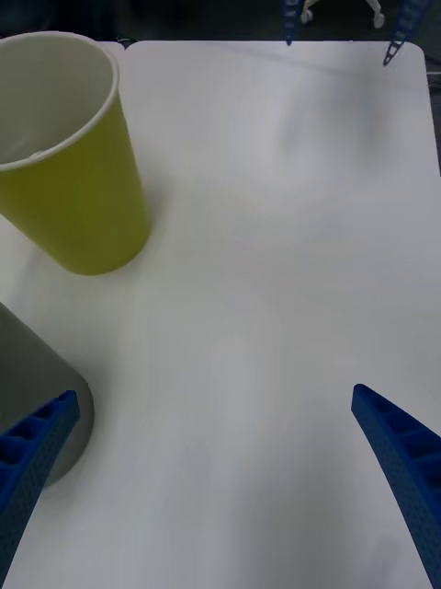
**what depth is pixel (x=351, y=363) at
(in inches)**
It's about 16.9 inches away.

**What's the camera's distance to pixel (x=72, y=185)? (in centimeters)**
The depth is 35.6 centimeters.

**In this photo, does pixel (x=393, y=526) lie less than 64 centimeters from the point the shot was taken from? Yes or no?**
Yes.

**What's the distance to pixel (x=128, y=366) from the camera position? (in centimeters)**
45.2 centimeters or so.

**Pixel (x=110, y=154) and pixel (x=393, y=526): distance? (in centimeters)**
That's roughly 47.4 centimeters.

